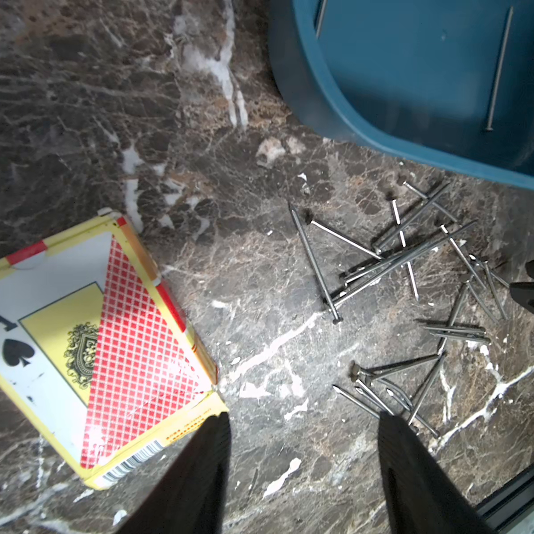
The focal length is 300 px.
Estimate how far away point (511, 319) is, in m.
0.27
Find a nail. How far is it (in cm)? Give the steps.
Location: (294, 214)
Opposite edges: (292, 205), (338, 322)
Span in pixels = √((338 - 292)² + (322 - 205)²) = 126 px
Physical span ≈ 7.2 cm
Distance = focal length × physical span / span in pixels = 300 × 7.2 / 126 = 17.1 cm
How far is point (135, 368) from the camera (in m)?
0.13
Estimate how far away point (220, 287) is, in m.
0.16
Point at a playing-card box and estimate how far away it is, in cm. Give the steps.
Location: (69, 319)
Opposite edges: (20, 250), (153, 454)
Span in pixels = √((153 - 20)² + (454 - 250)²) = 244 px
Physical span ≈ 10.1 cm
Distance = focal length × physical span / span in pixels = 300 × 10.1 / 244 = 12.4 cm
